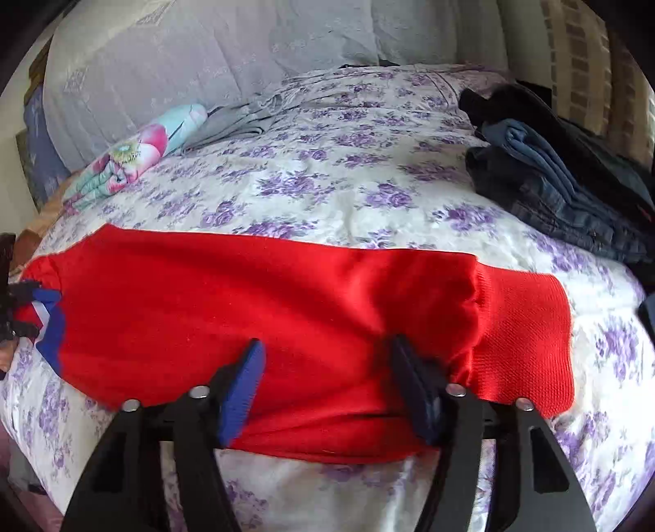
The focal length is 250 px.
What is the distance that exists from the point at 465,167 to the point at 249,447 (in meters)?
0.33

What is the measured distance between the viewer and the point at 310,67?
0.54m

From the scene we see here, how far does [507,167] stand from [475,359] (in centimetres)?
18.4

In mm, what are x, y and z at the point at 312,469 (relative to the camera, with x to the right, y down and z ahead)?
(-7, 74, 77)

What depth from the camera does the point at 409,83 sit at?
0.48 m

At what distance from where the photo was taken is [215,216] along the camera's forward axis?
0.745ft

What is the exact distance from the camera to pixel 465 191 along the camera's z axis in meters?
0.21

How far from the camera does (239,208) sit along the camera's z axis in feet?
0.76

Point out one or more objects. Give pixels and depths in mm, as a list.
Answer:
- folded grey garment [242, 119]: 486 mm

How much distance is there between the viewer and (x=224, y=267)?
0.14 metres

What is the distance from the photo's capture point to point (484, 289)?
0.310 feet

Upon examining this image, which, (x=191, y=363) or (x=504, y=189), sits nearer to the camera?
(x=191, y=363)

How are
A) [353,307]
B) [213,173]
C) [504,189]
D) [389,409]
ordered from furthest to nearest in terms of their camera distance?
[213,173] > [504,189] > [353,307] > [389,409]

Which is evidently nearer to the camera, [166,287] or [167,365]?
[167,365]

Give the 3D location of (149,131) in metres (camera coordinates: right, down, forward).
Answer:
(-0.472, -0.388, 0.450)

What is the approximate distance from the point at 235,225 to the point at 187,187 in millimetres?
196

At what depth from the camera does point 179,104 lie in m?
0.61

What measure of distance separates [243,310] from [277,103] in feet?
2.01
